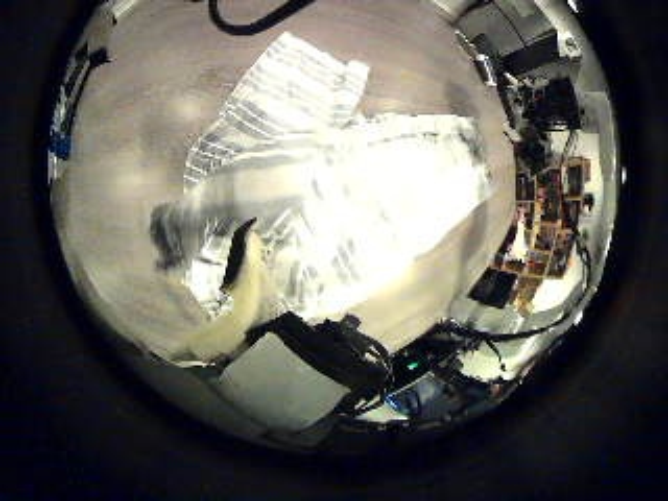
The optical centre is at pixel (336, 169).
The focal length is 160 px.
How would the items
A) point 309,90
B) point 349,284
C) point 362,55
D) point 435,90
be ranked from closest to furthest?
point 349,284 < point 309,90 < point 362,55 < point 435,90

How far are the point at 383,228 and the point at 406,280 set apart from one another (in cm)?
14.7

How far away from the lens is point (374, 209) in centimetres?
19.7

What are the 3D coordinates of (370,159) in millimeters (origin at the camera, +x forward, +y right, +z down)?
(204, 44, -12)

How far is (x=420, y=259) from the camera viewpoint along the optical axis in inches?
9.82

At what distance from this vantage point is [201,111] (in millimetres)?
159

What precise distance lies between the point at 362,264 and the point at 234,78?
30.3cm

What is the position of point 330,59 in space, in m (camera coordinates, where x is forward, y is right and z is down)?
(0.225, -0.009, -0.178)

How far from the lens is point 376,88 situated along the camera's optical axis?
0.25m

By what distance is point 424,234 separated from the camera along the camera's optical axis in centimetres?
22.4

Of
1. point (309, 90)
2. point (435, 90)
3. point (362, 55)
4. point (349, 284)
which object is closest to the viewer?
point (349, 284)

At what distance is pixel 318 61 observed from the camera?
0.708ft

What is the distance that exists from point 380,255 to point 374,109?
0.22m

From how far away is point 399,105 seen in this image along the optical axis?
267mm

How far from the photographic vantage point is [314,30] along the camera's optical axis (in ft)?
0.76

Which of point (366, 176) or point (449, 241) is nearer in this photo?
point (366, 176)

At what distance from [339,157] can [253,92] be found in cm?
14.2

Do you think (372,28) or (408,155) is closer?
(408,155)

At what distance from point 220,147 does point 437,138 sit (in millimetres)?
345

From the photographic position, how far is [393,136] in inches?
8.34

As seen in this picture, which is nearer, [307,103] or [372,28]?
[307,103]

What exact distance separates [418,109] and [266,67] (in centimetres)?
28.1

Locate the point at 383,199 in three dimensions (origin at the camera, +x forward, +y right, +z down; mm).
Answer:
(203, 62, 40)
